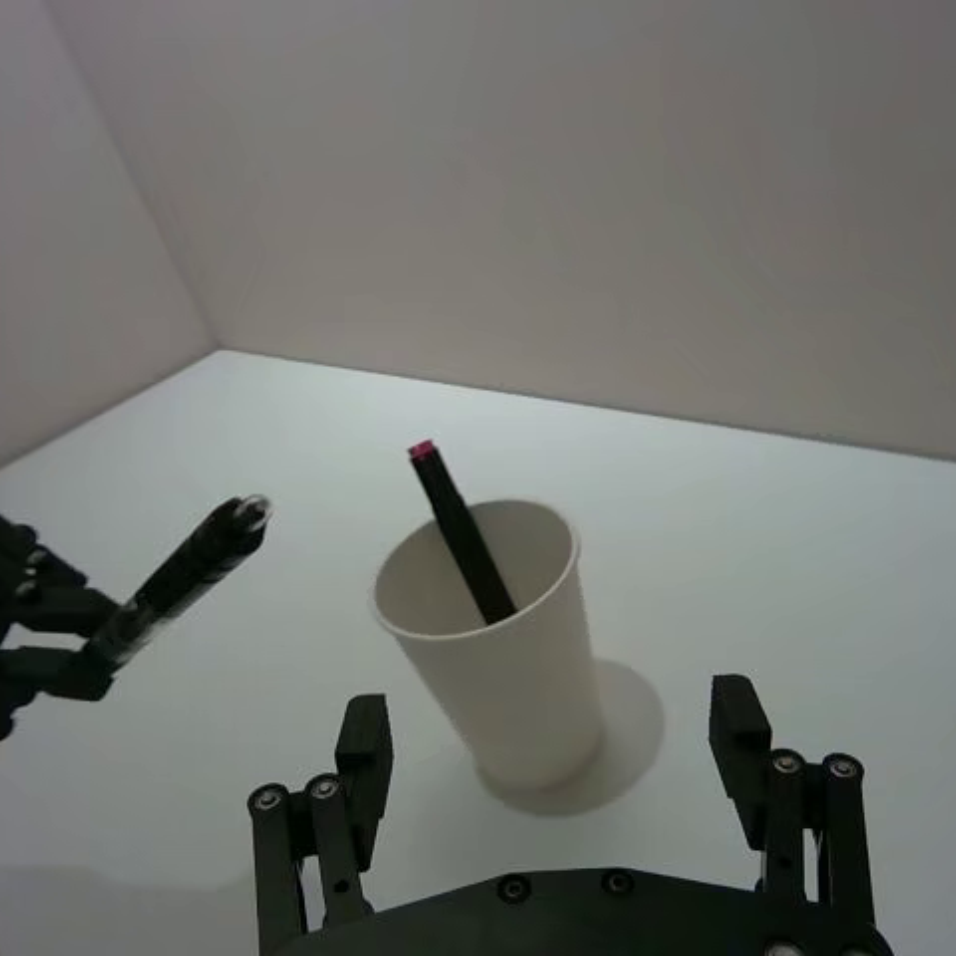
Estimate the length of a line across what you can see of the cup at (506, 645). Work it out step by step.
Physical size ≈ 7.5 cm
Edge pixels: (408, 660), (588, 634)
Apparent size = √((588 - 408)² + (660 - 634)²) = 182 px
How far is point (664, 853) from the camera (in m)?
0.335
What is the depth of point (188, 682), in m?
0.499
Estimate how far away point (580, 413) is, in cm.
64.8
